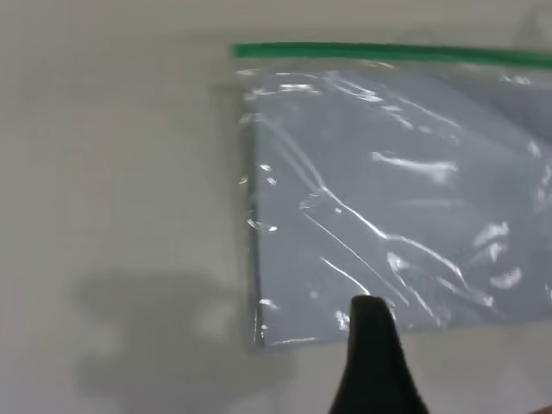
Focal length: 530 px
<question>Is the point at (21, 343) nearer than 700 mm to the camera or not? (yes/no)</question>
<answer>yes</answer>
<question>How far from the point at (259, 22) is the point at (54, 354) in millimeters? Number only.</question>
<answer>303</answer>
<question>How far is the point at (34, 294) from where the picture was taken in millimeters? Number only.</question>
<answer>396</answer>
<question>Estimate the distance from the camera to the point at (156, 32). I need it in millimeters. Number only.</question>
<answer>426</answer>
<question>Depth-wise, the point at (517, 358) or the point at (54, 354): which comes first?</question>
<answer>point at (54, 354)</answer>
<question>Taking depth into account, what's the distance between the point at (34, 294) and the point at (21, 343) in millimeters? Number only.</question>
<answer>37</answer>
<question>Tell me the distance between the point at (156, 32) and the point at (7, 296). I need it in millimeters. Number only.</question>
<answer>233</answer>
